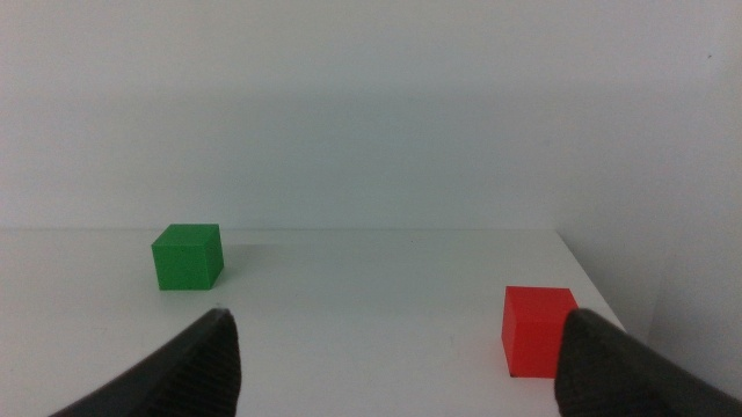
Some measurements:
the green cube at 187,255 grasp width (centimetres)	6.8
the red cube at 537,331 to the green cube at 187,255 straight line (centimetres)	32.9
